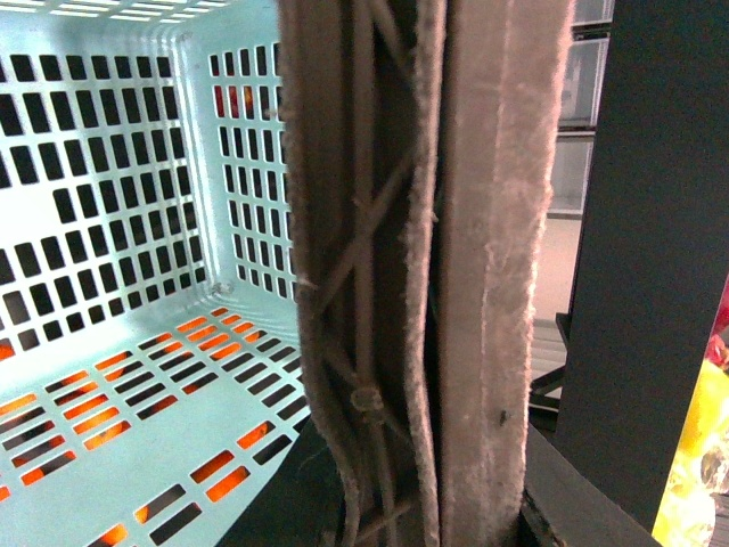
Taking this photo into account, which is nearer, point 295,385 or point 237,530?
point 237,530

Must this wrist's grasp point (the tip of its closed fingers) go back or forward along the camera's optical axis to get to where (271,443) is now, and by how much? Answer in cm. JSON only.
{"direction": "forward", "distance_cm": 15.6}

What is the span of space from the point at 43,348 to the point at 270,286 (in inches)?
6.09

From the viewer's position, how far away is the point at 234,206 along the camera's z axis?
13.61 inches

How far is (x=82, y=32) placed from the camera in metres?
0.26

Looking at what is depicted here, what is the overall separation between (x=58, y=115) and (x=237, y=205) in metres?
0.12

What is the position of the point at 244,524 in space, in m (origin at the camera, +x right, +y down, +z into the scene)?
(-0.017, 0.035, 0.064)

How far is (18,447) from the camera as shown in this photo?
0.833 feet

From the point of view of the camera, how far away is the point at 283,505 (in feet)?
0.22

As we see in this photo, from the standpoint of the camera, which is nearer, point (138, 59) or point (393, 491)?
point (393, 491)

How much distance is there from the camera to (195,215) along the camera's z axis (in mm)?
349

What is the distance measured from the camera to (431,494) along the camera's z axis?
6.7 cm

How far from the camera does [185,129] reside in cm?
32.5

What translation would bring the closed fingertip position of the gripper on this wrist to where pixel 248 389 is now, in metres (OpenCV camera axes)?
(-0.084, 0.049, 0.193)

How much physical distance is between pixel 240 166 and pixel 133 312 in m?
0.13

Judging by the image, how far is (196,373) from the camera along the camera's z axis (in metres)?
0.31

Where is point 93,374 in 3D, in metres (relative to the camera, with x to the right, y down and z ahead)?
(-0.183, 0.064, 0.306)

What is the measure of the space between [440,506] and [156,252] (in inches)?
12.58

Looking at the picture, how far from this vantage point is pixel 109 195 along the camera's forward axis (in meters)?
0.30

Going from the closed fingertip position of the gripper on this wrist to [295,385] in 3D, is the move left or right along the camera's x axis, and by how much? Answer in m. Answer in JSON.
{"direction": "left", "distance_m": 0.053}

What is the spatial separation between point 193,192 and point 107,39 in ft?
0.36

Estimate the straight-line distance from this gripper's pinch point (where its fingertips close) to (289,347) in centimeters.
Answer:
23.5

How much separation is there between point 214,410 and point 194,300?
119 millimetres

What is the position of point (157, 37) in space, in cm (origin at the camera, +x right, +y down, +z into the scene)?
(-13.4, -15.8, 29.3)
